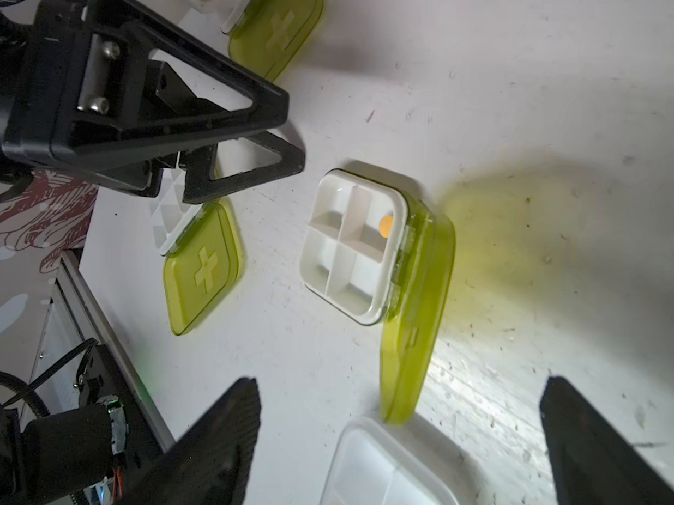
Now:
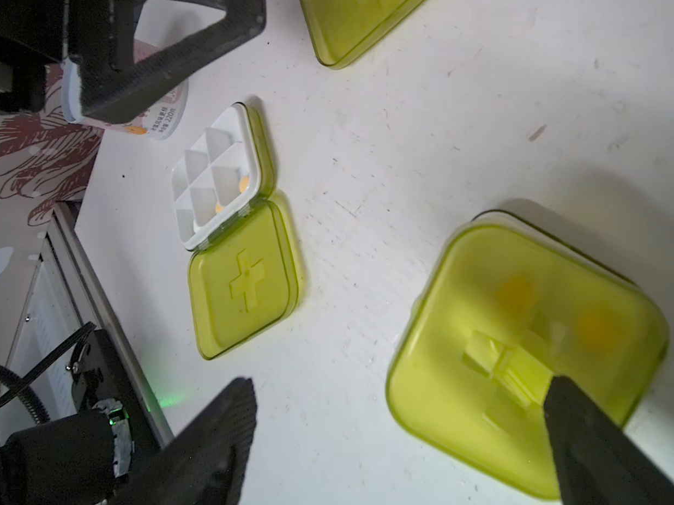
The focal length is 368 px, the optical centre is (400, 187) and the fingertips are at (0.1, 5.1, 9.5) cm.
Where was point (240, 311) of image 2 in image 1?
[202, 294]
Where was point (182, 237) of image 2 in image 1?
[157, 245]
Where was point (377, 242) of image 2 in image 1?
[287, 215]
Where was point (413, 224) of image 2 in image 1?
[307, 196]
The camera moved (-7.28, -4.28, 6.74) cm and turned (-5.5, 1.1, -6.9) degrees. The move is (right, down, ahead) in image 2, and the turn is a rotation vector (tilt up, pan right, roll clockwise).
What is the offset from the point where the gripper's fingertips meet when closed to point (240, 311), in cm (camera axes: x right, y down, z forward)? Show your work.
In image 1: (202, 294)
Lens distortion: small
With the camera's turn undone = (202, 294) rotated by (5.5, -1.1, 6.9) degrees = (188, 233)
Shift in y = 233 - 311 = -78 px
Pixels from centre = 233 - 187 = 46 px
Depth = (focal length * move down - pixels from centre * move ahead) / shift = (368 * (-4.28) - 46 * 6.74) / (-78) = (-1575.04 - 310.04) / (-78) = -1885.08 / (-78) = 24.2 cm
Right of the camera ~ -10.5 cm
Down from the camera ~ 7.6 cm
From the fingertips = (right, down, depth) - fingertips = (-10.5, 7.6, 24.2) - (0.1, 5.1, 9.5) = (-10.6, 2.5, 14.7) cm
Between the fingers? no
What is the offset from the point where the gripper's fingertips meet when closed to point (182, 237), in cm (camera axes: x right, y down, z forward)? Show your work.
In image 1: (157, 245)
Lens distortion: small
With the camera's turn undone = (157, 245) rotated by (5.5, -1.1, 6.9) degrees = (145, 180)
Shift in y = 180 - 237 = -57 px
Pixels from centre = 180 - 187 = -7 px
Depth = (focal length * move down - pixels from centre * move ahead) / shift = (368 * (-4.28) - (-7) * 6.74) / (-57) = (-1575.04 - (-47.18)) / (-57) = -1527.86 / (-57) = 26.8 cm
Right of the camera ~ -15.9 cm
Down from the camera ~ 3.4 cm
From the fingertips = (right, down, depth) - fingertips = (-15.9, 3.4, 26.8) - (0.1, 5.1, 9.5) = (-16.0, -1.7, 17.3) cm
Between the fingers? no
